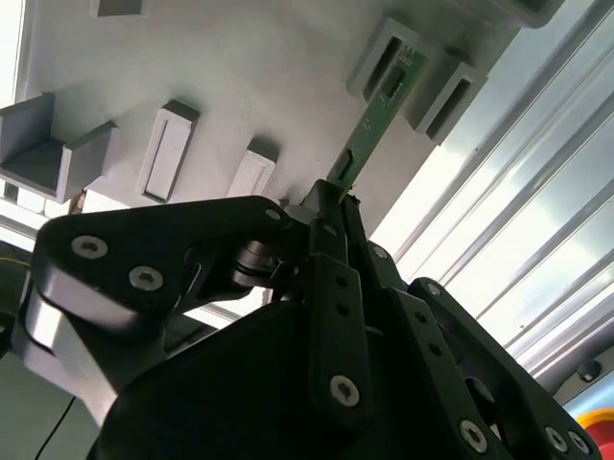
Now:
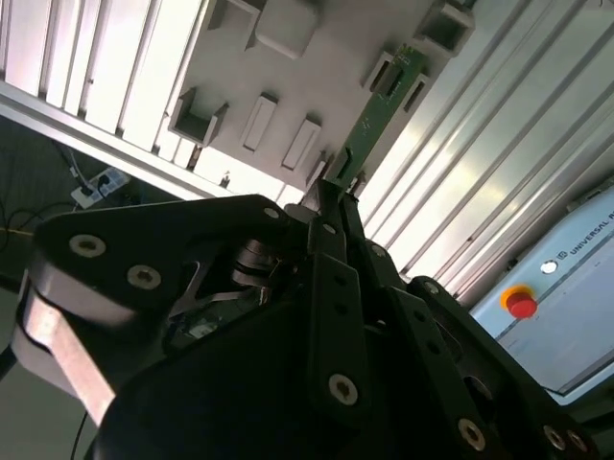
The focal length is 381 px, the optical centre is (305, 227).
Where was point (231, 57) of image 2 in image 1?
[105, 35]
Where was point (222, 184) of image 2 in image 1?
hidden
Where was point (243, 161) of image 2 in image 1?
hidden
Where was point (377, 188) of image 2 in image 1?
hidden
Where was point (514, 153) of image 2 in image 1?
[611, 203]
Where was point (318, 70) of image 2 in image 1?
[268, 59]
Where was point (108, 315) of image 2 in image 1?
on the gripper
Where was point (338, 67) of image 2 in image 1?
[303, 54]
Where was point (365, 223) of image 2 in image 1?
hidden
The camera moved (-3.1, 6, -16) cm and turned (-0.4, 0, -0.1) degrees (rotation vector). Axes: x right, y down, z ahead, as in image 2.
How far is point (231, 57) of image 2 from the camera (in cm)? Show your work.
Same point in image 1: (105, 35)
Lens distortion: small
With the camera's turn undone = (105, 35) rotated by (0.4, 0, 0.1) degrees = (105, 31)
Parallax in x = 105 - 231 = -126 px
Pixels from centre = 105 - 305 = -200 px
Depth = (focal length * move right - pixels from centre * move ahead) / parallax = (381 * (-3.1) - (-200) * (-16)) / (-126) = (-1181.1 - 3200) / (-126) = -4381.1 / (-126) = 34.8 cm
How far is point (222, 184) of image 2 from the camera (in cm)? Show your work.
Same point in image 1: hidden, so can't triangulate
Depth by eye ≈ 42.3 cm
